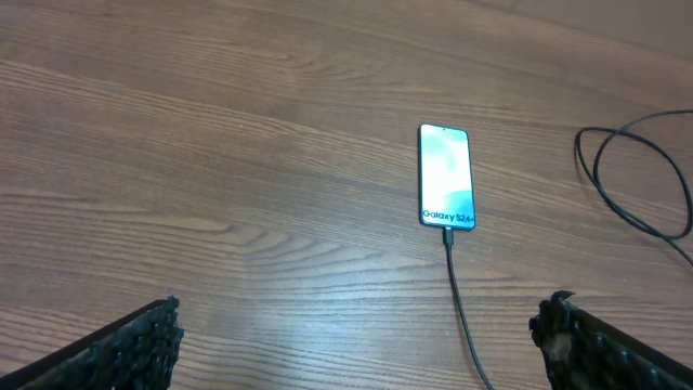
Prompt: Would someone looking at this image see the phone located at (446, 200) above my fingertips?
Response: yes

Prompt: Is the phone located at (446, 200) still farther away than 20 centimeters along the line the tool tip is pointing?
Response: yes

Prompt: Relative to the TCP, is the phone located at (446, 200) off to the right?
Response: yes

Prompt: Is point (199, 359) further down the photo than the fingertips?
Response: yes

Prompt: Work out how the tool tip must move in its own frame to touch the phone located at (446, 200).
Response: right by 13.3 centimeters, down by 14.2 centimeters, forward by 35.0 centimeters

